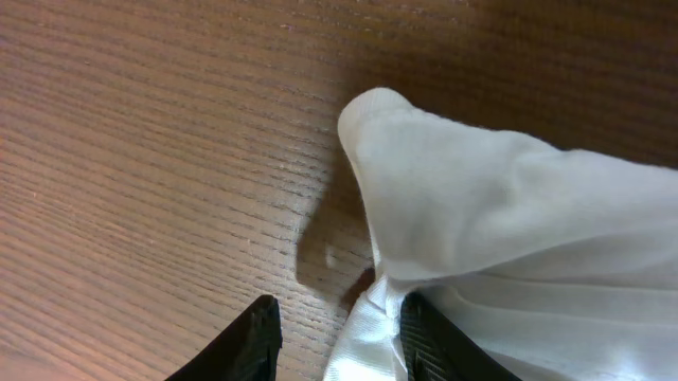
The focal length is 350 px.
The Euclidean distance from the gripper fingertips to the white cloth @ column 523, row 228 is 53 mm.
